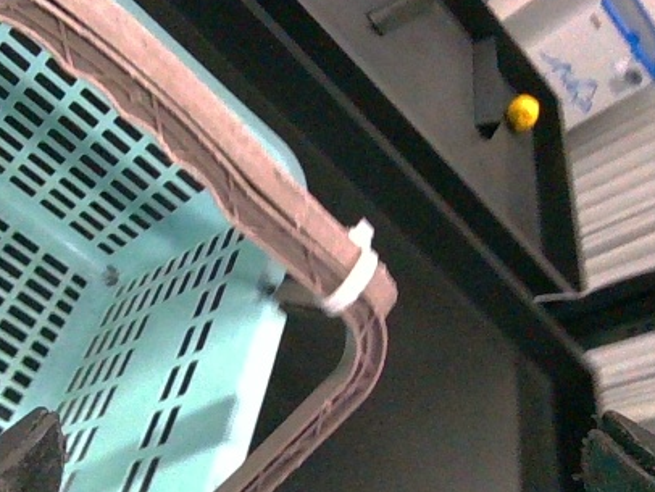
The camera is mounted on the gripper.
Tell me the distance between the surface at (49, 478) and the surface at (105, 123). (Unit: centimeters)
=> 34.9 centimetres
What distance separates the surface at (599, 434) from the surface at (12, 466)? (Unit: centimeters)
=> 8.6 centimetres
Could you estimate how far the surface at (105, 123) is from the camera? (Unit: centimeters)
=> 40.5 centimetres
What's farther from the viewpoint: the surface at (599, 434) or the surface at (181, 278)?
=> the surface at (181, 278)
